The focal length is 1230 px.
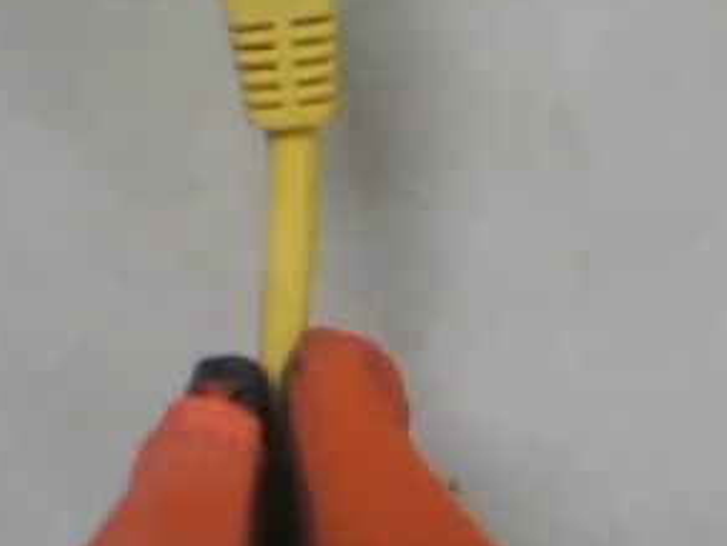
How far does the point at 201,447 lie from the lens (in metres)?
0.098

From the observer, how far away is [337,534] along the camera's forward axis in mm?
86

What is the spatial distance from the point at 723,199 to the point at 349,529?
0.092m

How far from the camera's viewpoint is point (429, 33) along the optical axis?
0.153 metres

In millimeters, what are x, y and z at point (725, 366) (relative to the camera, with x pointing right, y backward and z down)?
(47, -168, 12)

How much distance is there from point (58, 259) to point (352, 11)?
49mm

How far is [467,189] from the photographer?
15.9 cm

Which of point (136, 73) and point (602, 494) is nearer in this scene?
point (136, 73)

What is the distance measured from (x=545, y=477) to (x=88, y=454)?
0.060 metres

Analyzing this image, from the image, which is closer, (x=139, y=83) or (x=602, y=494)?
(x=139, y=83)

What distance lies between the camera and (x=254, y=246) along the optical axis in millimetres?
159

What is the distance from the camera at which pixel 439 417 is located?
0.550 ft

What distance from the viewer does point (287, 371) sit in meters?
0.113

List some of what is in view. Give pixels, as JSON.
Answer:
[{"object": "thin bright-yellow ethernet cable", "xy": [274, 31]}]

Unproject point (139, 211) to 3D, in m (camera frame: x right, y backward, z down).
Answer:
(-0.029, -0.156, -0.008)

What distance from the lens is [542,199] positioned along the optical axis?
0.525 ft

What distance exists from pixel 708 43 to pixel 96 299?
0.275 ft
